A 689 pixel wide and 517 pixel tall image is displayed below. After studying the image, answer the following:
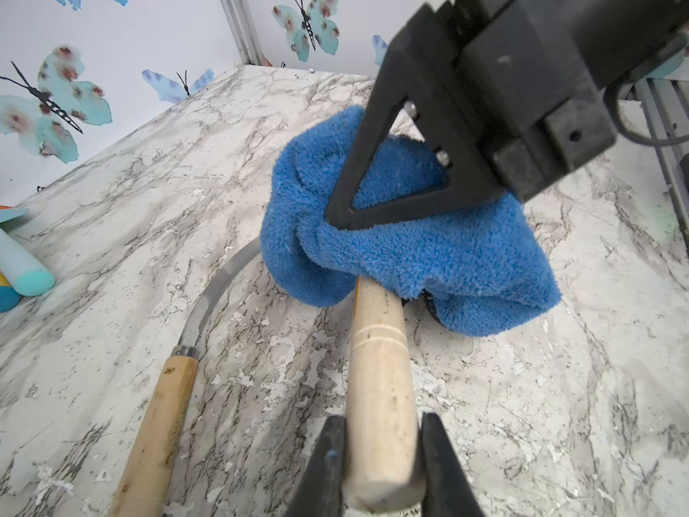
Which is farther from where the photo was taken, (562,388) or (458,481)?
(562,388)

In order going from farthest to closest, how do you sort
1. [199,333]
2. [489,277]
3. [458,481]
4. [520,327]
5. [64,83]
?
[64,83], [199,333], [520,327], [489,277], [458,481]

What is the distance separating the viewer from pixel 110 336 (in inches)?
10.03

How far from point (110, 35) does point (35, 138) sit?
17.7cm

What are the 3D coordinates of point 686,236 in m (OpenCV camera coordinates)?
(0.302, -0.019, 0.227)

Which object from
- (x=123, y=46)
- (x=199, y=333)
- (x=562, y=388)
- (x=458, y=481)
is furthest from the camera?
(x=123, y=46)

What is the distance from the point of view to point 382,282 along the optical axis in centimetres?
12.8

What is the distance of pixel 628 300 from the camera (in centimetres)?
20.1

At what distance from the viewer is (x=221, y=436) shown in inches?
7.60

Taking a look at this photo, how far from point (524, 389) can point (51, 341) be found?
366mm

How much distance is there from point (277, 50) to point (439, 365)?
2.256 feet

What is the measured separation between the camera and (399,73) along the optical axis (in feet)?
0.297

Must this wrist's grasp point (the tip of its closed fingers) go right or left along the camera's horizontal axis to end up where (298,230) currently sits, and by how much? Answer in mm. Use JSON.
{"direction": "left", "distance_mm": 31}

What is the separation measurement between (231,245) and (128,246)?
10.9cm

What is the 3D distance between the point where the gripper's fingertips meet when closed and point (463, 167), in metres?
0.086

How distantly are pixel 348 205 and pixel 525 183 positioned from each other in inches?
2.70

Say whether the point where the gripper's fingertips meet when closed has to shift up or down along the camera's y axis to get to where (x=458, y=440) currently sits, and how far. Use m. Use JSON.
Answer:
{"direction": "down", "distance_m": 0.051}

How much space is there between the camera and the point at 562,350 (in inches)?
7.39

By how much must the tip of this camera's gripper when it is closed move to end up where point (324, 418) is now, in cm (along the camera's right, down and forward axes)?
(-2.2, 4.5, 9.4)

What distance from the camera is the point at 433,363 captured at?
197mm

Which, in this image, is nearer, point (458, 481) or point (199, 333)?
point (458, 481)

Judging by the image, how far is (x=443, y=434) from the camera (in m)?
0.068

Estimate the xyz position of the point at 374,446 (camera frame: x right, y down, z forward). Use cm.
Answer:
(0.7, 4.1, 6.6)

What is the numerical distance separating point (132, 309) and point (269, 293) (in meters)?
0.119

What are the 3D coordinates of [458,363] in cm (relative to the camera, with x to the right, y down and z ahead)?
(8.0, 6.9, 19.4)

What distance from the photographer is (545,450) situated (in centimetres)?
15.6

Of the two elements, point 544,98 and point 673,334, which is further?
point 673,334
